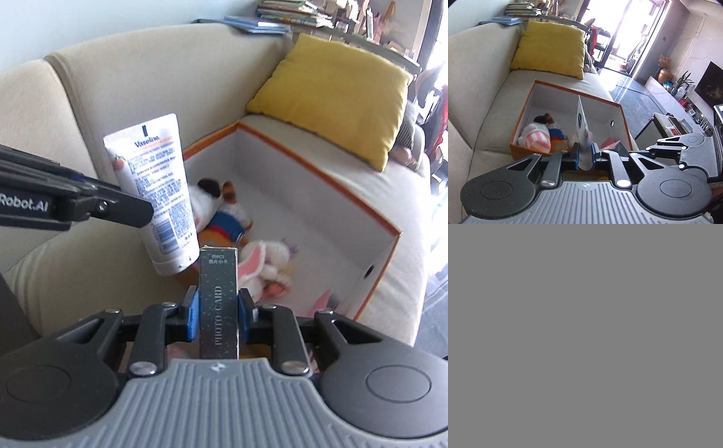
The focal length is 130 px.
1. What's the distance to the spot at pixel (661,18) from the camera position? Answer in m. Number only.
1.84
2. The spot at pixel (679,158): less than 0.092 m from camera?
no
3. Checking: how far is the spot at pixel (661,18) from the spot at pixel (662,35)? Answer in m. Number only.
0.40
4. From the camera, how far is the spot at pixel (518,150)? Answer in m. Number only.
0.23
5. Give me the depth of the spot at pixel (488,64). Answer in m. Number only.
0.38
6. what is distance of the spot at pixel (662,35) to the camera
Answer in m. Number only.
2.02
